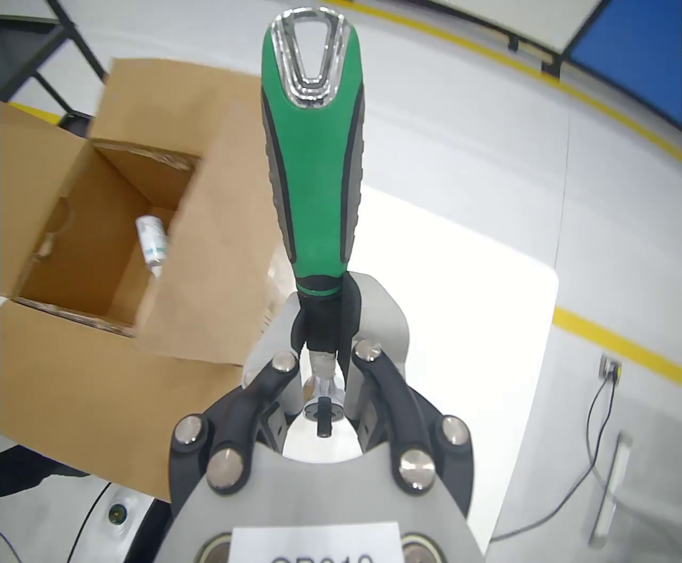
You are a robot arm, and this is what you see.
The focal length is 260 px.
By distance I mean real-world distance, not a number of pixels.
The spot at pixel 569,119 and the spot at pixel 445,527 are 91.2in apart.
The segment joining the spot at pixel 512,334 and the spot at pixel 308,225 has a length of 19.7in.
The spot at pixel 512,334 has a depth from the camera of 17.7in.
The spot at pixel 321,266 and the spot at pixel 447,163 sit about 59.4in from each other.
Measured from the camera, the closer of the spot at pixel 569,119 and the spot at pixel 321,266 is the spot at pixel 321,266.
